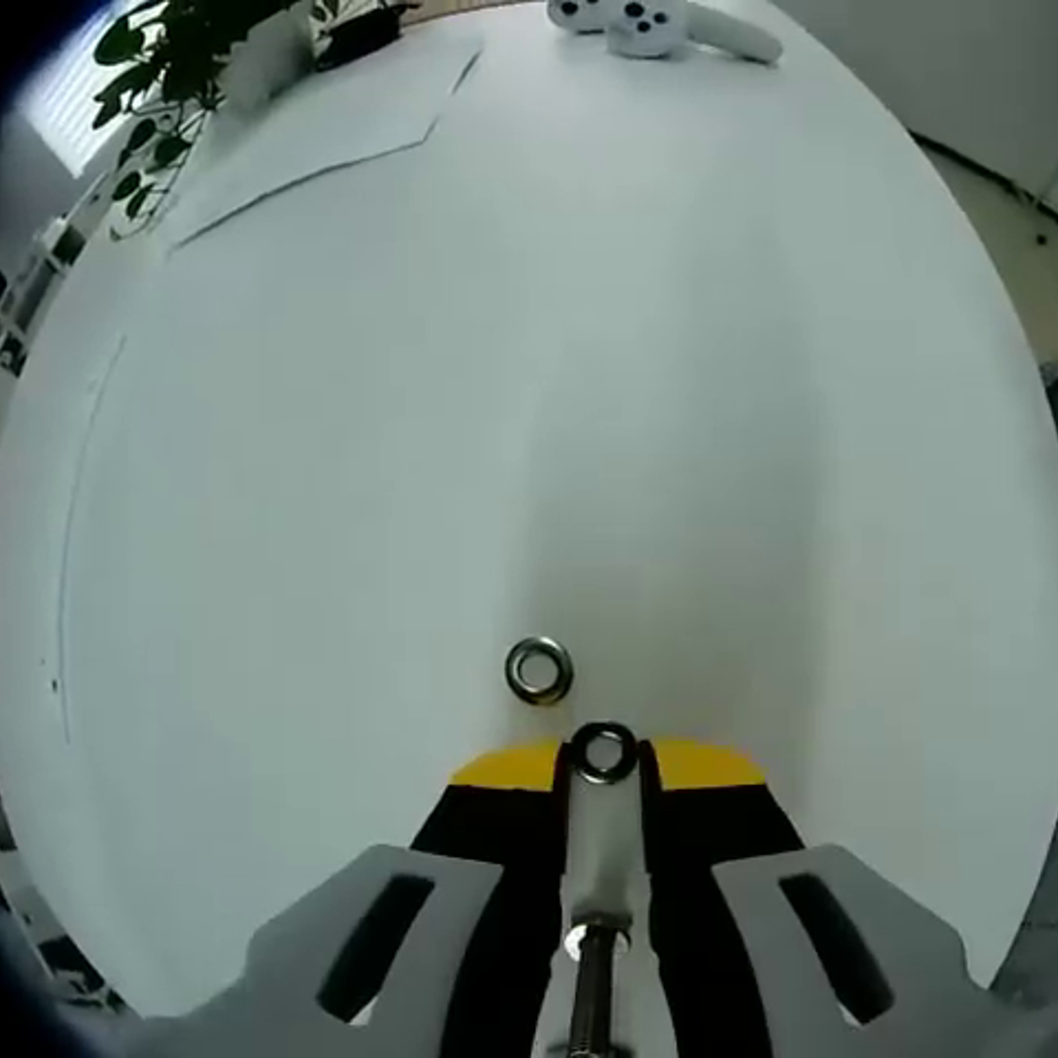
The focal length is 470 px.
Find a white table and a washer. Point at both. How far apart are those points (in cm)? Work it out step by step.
White table: pixel (594, 375), depth ≈ 14.7 cm
Washer: pixel (538, 666), depth ≈ 13.1 cm
Difference in the image plane ≈ 9.2 cm
Depth difference = 14.7 − 13.1 = 1.6 cm
Distance = √(difference in the image plane² + depth difference²) = √(9.2² + 1.6²) = 9.3 cm
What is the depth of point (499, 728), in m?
0.13
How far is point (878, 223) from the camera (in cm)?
15.7
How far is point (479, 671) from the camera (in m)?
0.13
